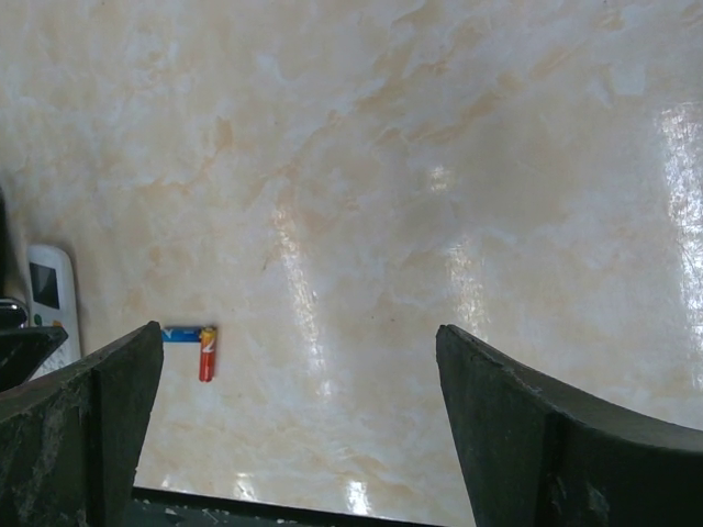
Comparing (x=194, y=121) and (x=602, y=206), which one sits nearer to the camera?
(x=602, y=206)

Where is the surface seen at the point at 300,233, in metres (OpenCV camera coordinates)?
(-0.033, -0.019, 0.300)

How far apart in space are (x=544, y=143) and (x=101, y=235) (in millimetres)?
324

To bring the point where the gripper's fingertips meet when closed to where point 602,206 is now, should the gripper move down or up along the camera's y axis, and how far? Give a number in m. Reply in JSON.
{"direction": "up", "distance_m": 0.048}

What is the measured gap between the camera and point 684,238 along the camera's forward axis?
8.95 inches

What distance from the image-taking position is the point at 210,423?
369 millimetres

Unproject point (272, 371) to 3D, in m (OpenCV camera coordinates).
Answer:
(-0.056, 0.077, 0.333)

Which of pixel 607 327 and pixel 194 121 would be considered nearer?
pixel 607 327

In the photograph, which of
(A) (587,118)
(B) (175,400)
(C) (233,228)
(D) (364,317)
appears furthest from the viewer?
(B) (175,400)

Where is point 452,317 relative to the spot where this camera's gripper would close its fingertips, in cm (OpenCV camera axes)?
(7.3, 1.0, 12.8)

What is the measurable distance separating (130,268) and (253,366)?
0.129 metres

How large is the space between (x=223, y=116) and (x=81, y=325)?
0.789 feet

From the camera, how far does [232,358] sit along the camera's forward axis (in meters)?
0.345

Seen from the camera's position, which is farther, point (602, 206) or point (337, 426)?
point (337, 426)

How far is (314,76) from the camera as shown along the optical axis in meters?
0.273

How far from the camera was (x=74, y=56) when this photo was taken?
336 millimetres

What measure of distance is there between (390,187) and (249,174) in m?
0.094

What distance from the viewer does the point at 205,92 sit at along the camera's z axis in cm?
30.2

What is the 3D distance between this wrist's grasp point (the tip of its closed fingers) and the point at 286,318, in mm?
174

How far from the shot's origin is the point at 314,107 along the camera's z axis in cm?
27.7

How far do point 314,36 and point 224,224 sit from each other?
0.132 metres

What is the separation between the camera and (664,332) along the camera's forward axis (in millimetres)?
239

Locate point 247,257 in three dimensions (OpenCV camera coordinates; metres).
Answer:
(-0.071, -0.004, 0.319)

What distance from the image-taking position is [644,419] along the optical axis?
82 mm

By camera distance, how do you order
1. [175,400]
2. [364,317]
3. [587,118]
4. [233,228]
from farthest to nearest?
[175,400] → [233,228] → [364,317] → [587,118]

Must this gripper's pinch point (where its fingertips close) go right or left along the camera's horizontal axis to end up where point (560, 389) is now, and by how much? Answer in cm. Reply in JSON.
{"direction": "right", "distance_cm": 5.8}
